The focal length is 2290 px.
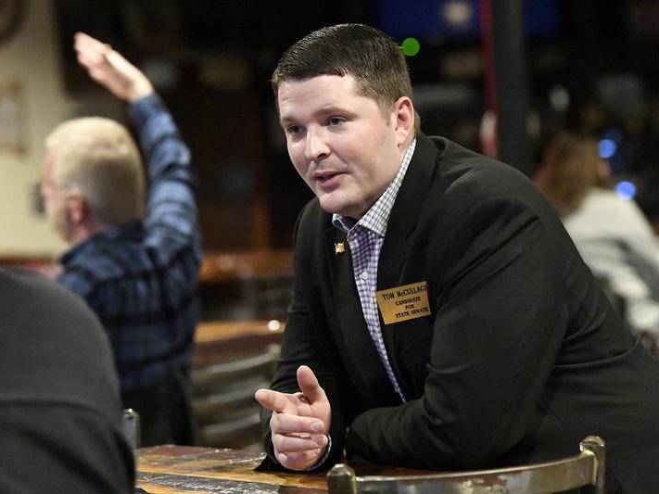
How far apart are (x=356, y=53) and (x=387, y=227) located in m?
0.33

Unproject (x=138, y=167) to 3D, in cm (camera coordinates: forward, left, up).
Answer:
(686, 57, 24)

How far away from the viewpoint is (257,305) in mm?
12047

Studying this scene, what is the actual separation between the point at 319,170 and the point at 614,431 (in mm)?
714

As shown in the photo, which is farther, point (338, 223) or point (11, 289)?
point (338, 223)

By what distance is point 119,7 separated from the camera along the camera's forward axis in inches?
711

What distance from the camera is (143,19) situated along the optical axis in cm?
1841

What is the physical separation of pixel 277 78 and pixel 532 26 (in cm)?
1677

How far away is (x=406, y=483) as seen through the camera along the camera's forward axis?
3.07 metres

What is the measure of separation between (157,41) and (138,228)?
11.9 m

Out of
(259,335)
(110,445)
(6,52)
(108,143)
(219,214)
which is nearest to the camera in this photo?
(110,445)

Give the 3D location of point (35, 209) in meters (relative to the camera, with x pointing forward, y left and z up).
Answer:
(17.50, 2.24, 0.28)

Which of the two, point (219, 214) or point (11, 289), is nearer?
point (11, 289)

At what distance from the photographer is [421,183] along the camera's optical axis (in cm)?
423

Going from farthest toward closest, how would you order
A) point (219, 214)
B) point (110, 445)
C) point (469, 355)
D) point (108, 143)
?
point (219, 214), point (108, 143), point (469, 355), point (110, 445)

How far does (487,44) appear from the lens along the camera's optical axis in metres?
7.28

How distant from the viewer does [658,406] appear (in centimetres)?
406

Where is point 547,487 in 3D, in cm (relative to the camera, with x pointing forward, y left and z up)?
(326, -31, -34)

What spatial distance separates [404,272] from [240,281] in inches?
510

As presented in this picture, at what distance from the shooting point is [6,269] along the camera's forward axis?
233 cm

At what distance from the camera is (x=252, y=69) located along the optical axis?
20376 millimetres

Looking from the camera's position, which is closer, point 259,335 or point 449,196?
point 449,196

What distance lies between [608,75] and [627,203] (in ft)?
40.2
